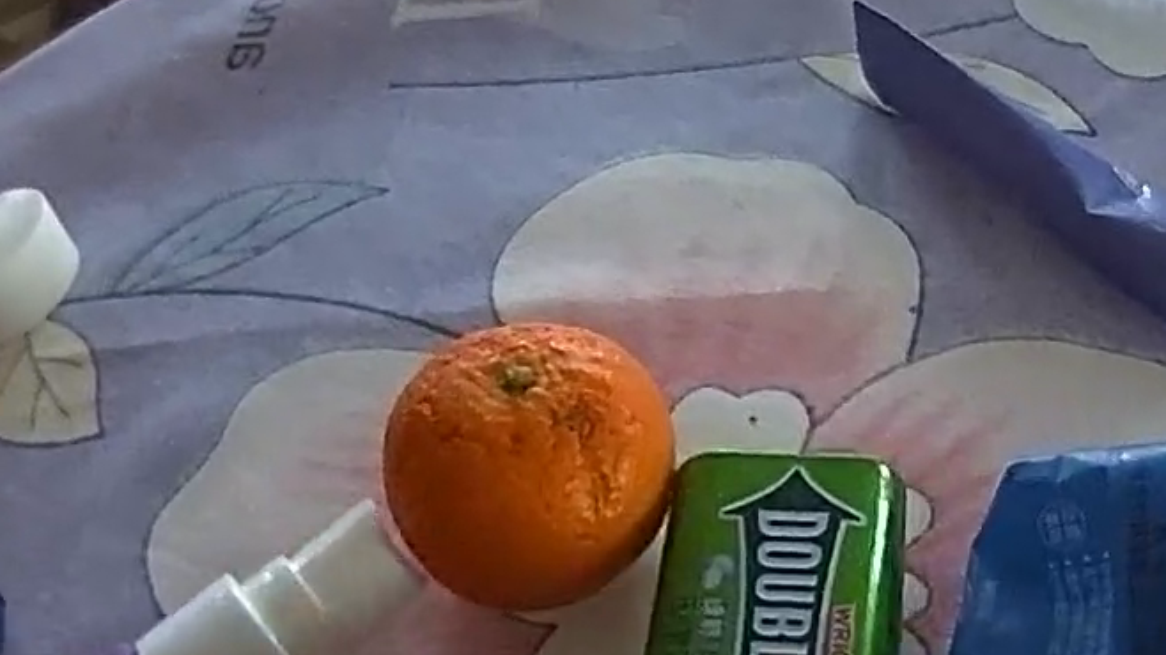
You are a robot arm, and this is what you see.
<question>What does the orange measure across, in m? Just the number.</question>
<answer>0.037</answer>
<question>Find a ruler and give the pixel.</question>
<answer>Not in frame</answer>
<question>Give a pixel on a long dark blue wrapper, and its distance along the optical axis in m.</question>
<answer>(1069, 186), 0.176 m</answer>
